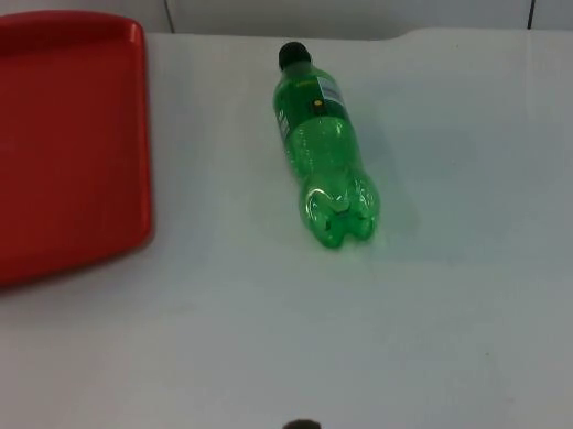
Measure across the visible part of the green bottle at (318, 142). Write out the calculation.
True size ≈ 5.6 cm
Edges: (287, 151), (354, 133)
Apparent size = √((354 - 287)² + (151 - 133)²) = 69 px
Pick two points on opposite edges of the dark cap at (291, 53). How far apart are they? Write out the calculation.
True size ≈ 2.7 cm
Edges: (279, 57), (307, 50)
Apparent size = √((307 - 279)² + (57 - 50)²) = 29 px
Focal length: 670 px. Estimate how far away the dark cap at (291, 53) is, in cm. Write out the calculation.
Distance from the camera = focal length × true size / apparent size = 670 × 2.7 / 29 = 62.4 cm
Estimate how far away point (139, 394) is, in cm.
44.4
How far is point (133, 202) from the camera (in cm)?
56.6
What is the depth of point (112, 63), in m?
0.707
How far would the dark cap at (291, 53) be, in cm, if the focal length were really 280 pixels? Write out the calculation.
Distance from the camera = focal length × true size / apparent size = 280 × 2.7 / 29 = 26.1 cm
